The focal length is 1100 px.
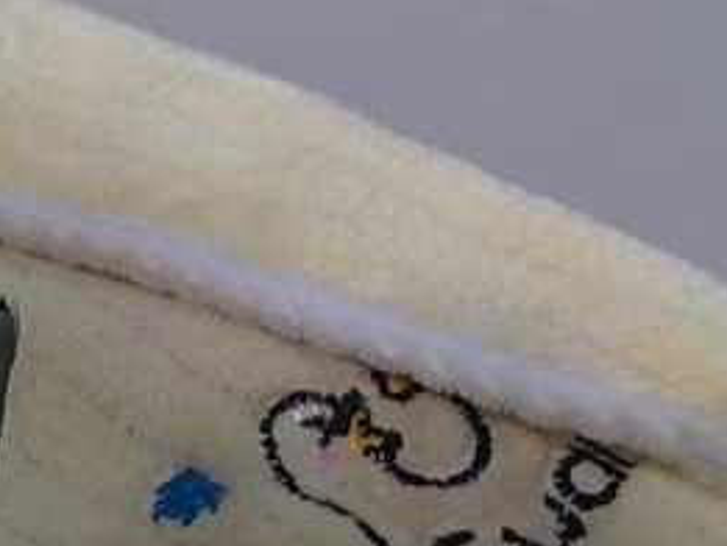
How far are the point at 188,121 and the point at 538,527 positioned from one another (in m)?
0.10

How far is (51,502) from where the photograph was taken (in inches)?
5.43

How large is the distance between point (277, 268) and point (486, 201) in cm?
4.0

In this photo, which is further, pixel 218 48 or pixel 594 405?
pixel 218 48

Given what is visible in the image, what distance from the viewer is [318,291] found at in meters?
0.17

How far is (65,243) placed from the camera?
0.17m

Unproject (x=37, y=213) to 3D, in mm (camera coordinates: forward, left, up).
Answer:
(174, 52, 10)

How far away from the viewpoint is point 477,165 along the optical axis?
7.63 inches

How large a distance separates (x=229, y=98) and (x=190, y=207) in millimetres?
32

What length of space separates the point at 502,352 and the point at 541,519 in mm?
26

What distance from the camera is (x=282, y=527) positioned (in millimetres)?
140

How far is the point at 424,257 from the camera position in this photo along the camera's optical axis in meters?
0.17

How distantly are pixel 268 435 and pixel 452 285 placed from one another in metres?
0.04

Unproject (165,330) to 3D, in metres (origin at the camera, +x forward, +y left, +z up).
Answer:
(0.161, 0.029, -0.008)

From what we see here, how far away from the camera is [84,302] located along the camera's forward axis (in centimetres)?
16.3

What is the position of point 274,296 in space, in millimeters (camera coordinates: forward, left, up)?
(163, 13, -3)

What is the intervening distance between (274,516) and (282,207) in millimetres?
58

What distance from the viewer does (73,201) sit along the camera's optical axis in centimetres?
17.6

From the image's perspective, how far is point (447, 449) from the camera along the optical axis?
0.15m

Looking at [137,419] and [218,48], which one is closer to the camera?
[137,419]
